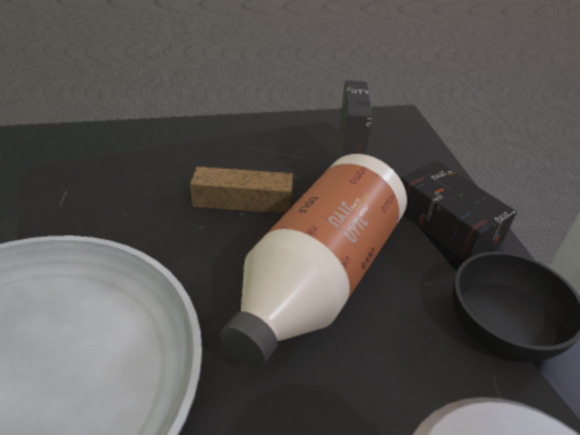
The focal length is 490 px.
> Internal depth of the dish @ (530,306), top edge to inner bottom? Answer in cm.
2.3 cm.
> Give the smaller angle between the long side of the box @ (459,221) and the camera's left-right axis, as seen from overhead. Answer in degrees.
54 degrees.
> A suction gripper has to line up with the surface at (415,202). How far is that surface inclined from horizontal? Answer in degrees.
90 degrees.
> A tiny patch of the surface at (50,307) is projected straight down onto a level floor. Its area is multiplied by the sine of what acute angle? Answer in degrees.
90 degrees.
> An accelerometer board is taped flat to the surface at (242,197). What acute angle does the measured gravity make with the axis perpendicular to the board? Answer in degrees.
90 degrees.
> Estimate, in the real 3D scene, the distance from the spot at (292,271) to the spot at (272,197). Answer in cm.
13.0 cm.
